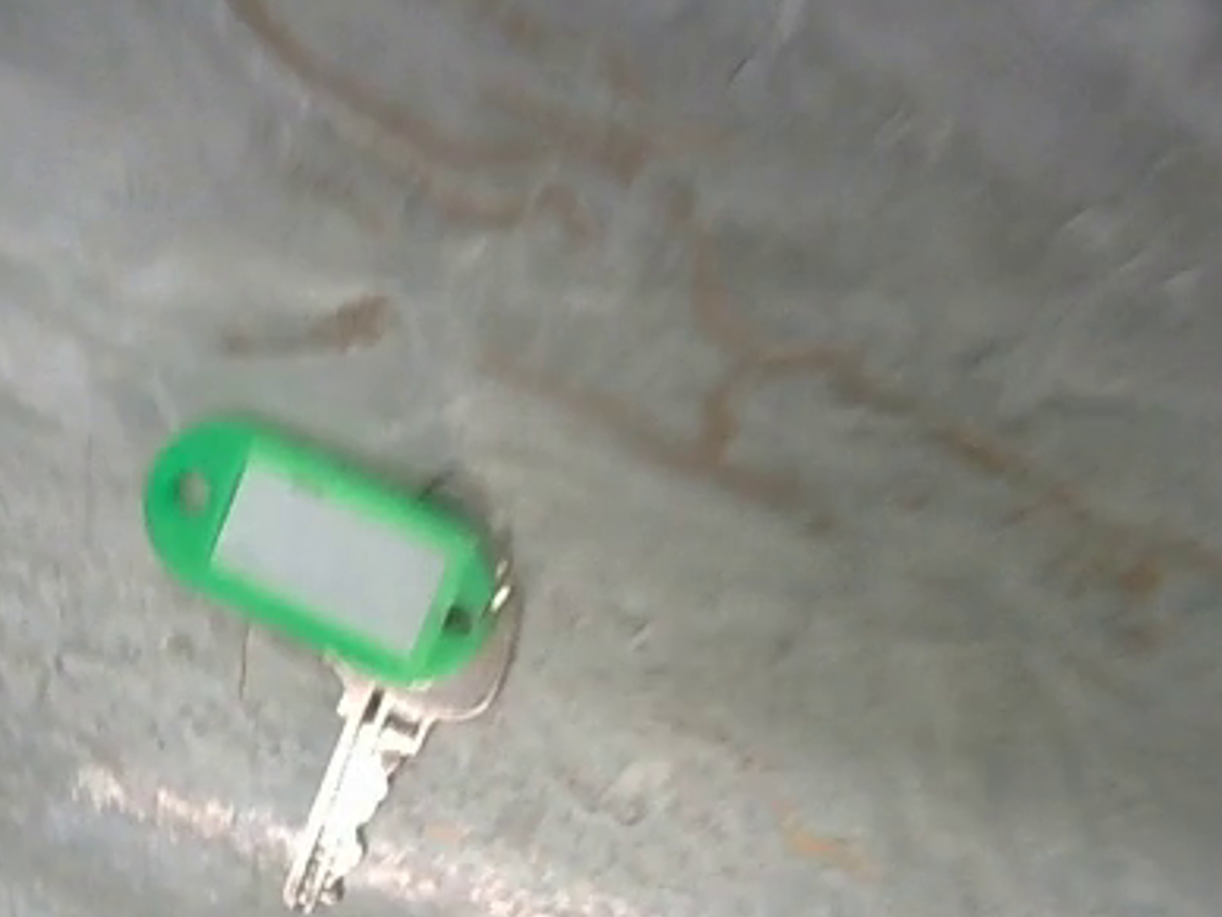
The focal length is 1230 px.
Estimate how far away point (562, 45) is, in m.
0.146
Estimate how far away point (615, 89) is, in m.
0.145
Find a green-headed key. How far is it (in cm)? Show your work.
Position in the image: (357, 565)
Opposite edges: (156, 466), (489, 633)
Apparent size = √((489 - 156)² + (633 - 466)²) = 373 px
Physical size ≈ 4.9 cm
Distance from the camera = focal length · physical size / apparent size = 1230 · 4.9 / 373 = 16.2 cm
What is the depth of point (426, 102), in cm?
15.0
